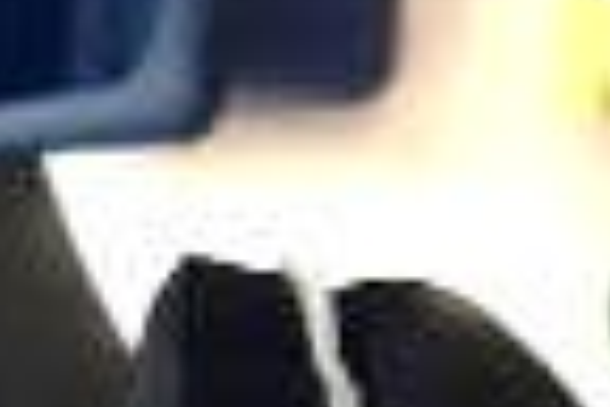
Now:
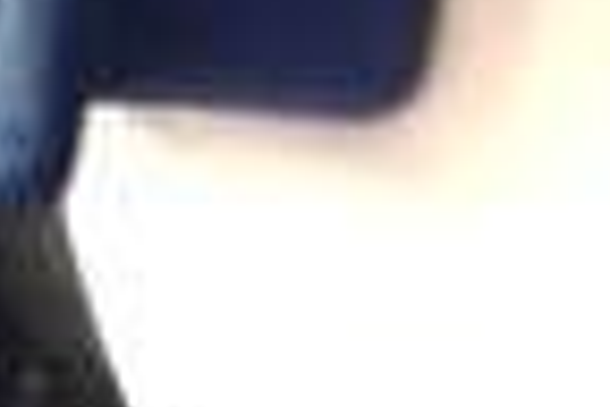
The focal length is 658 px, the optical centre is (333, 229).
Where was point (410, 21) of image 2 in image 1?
[379, 32]
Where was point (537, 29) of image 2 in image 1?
[466, 29]
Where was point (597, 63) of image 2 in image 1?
[510, 45]
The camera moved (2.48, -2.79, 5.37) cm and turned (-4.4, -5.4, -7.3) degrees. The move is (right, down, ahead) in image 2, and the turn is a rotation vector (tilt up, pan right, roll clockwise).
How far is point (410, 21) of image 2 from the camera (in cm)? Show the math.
In image 1: (379, 32)
Lens distortion: too large to triangulate
Estimated depth: about 13.8 cm
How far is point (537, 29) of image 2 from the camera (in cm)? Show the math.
In image 1: (466, 29)
Lens distortion: too large to triangulate
Estimated depth: about 14.2 cm
